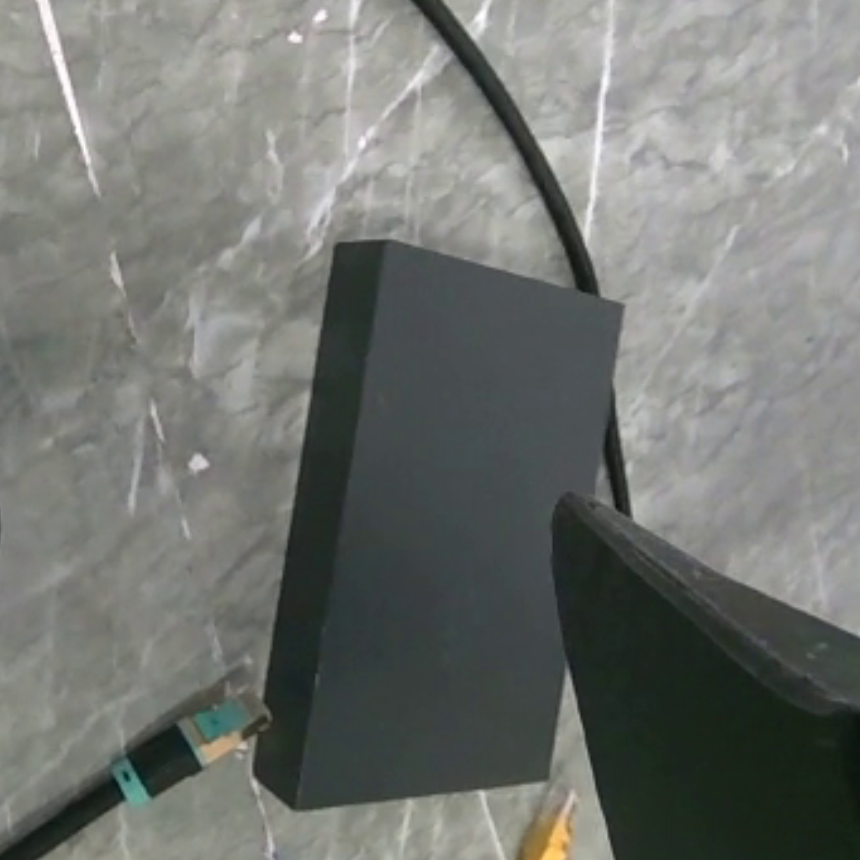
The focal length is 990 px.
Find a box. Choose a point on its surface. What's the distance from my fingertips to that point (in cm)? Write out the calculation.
Where the fingertips would meet: at (270, 512), depth ≈ 14.9 cm
Box: at (440, 515), depth ≈ 28.7 cm
Forward = object depth - fingertip depth = 28.7 - 14.9 = 13.8 cm
Right of the fingertips ≈ 4.4 cm
Down from the fingertips ≈ 1.7 cm
Distance = √(forward² + right² + down²) = √(13.8² + 4.4² + 1.7²) = 14.6 cm
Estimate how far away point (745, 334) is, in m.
0.399
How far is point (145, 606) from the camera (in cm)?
26.6
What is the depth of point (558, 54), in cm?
33.0
